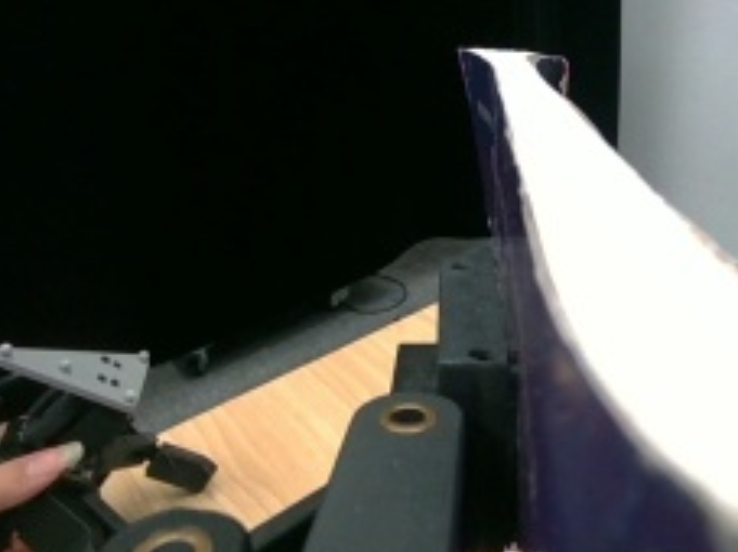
Q: How far back from the lens is the point at x=372, y=150?
A: approx. 1.67 m
Q: distance camera the point at x=404, y=176
A: approx. 1.76 m
Q: Distance between the point at x=612, y=128 and the point at x=76, y=248 please
A: approx. 1.14 m
Q: Could you work out the distance between the point at x=216, y=154 and the point at x=372, y=150?
A: approx. 0.38 m
Q: The point at x=300, y=339 — depth?
A: approx. 1.83 m
Q: Work out how far the point at x=76, y=248 is from the camera's viewpoint.
A: approx. 1.39 m
Q: depth from camera for the point at x=664, y=131
A: approx. 1.67 m
